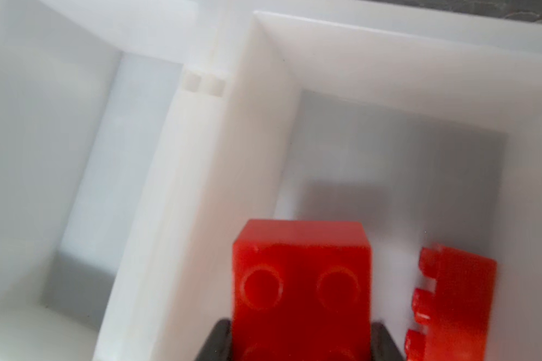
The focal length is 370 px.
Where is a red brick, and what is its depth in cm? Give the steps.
Pixel: (301, 271)
Opposite edges: (232, 337), (370, 339)
Span in pixels = sqrt((370 - 232)^2 + (339 - 337)^2) = 138 px
True span ≈ 3.0 cm
Depth = focal length * true span / span in pixels = 370 * 3.0 / 138 = 8.0 cm
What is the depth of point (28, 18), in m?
0.172
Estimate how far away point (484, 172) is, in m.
0.166
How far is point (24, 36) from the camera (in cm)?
17.2
